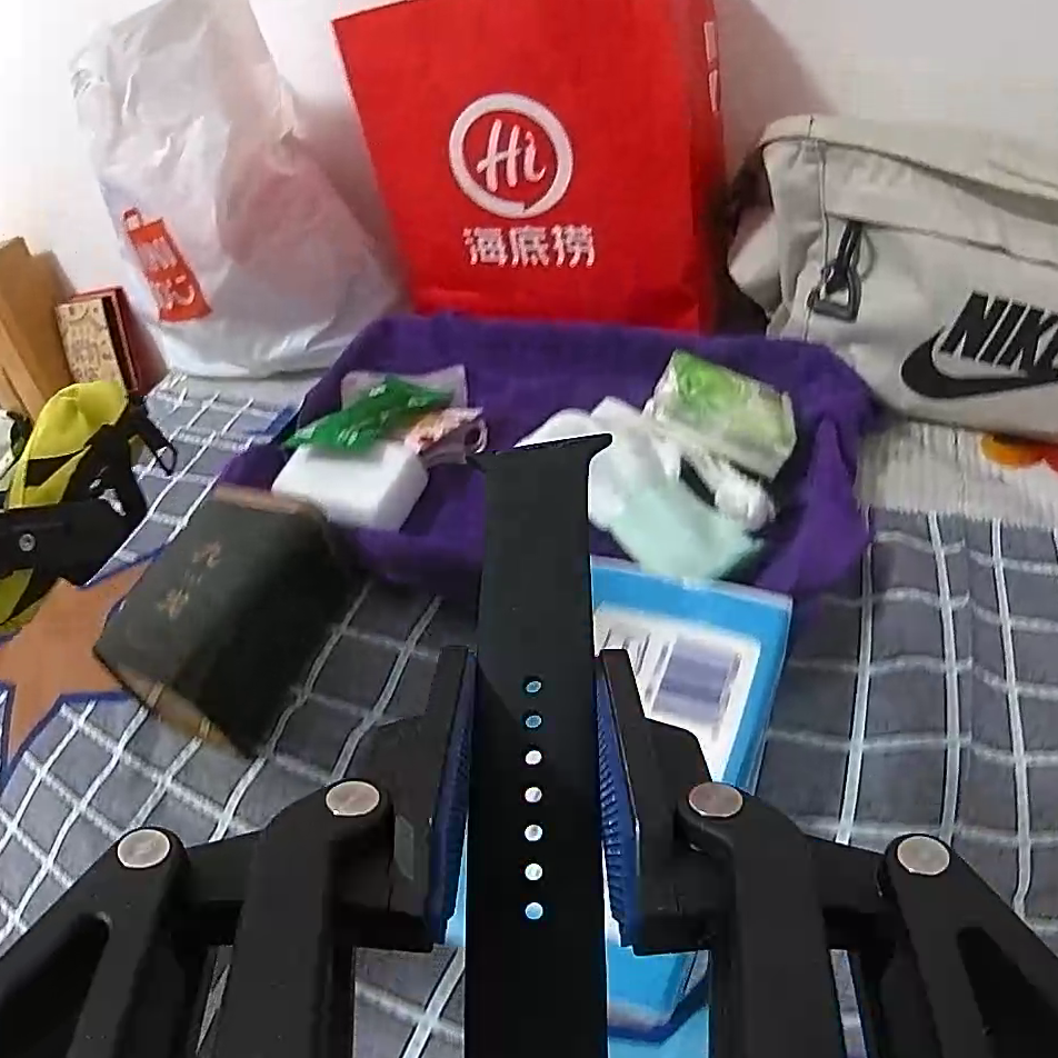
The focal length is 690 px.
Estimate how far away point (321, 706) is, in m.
0.309
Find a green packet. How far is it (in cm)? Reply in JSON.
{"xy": [727, 412], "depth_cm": 34.6}
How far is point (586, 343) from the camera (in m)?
0.453
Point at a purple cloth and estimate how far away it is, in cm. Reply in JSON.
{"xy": [529, 372], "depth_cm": 47.0}
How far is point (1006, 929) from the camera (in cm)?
4.8
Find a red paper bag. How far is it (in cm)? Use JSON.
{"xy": [541, 121], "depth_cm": 37.5}
